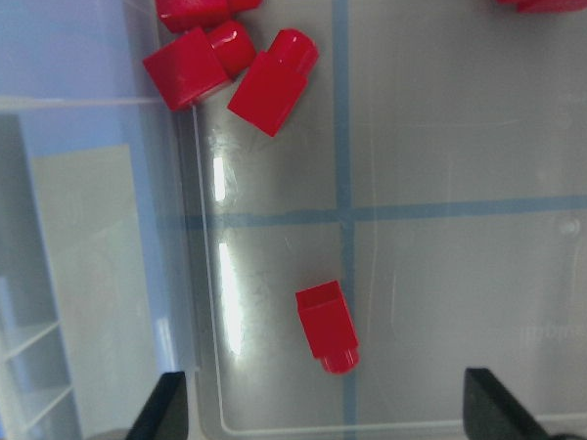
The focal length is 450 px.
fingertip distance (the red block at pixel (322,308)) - 12.4cm
